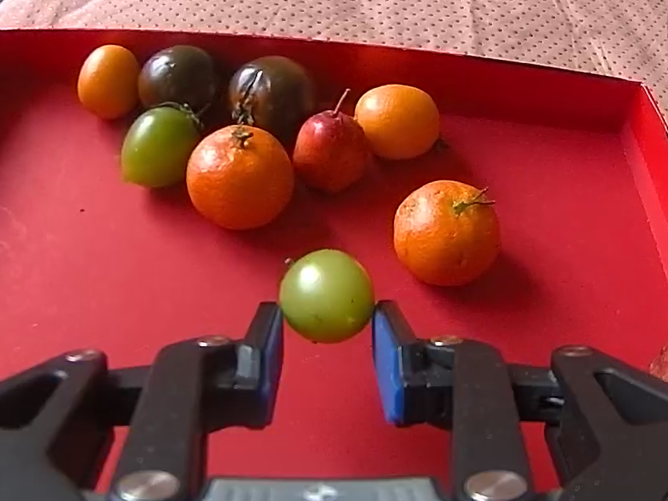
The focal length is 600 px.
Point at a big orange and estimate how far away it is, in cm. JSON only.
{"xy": [240, 179], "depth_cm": 21.0}
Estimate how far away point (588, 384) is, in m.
0.082
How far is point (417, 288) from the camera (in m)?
0.216
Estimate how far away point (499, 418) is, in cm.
7.6
